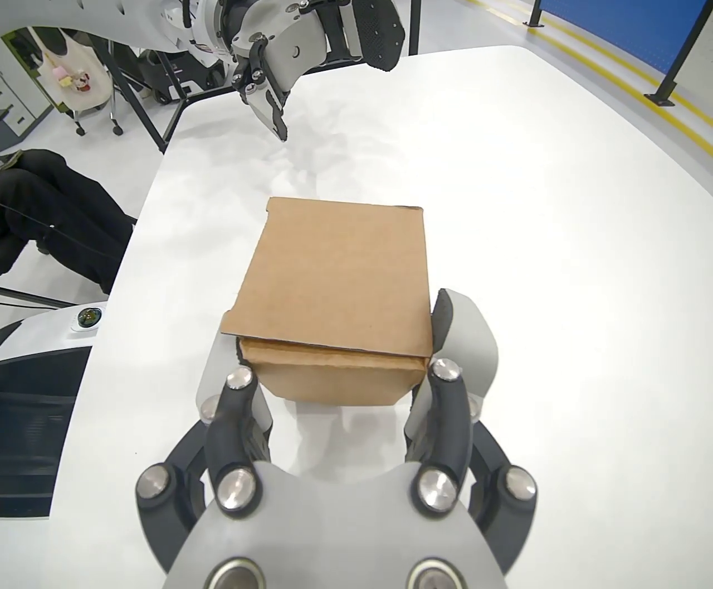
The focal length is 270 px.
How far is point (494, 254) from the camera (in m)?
0.218
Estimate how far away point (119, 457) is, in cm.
17.6
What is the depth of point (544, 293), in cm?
19.4
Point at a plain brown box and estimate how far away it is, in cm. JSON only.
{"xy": [330, 313], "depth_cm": 9.9}
